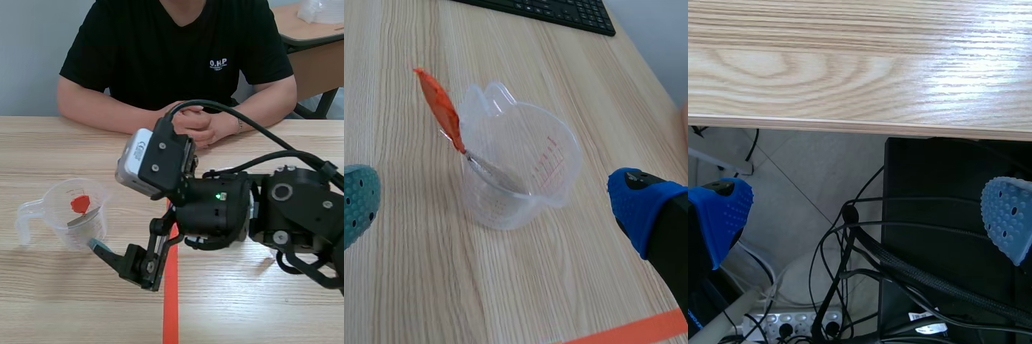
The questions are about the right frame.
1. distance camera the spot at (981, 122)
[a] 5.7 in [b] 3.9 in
[a] 5.7 in
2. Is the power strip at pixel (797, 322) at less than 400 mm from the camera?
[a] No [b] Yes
[a] No
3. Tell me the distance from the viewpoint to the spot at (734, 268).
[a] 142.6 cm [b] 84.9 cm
[b] 84.9 cm
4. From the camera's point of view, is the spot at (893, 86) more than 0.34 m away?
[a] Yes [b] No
[b] No
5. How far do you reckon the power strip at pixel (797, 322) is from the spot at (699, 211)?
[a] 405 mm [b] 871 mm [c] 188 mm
[b] 871 mm
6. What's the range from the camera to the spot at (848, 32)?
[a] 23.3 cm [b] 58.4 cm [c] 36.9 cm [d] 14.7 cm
[d] 14.7 cm
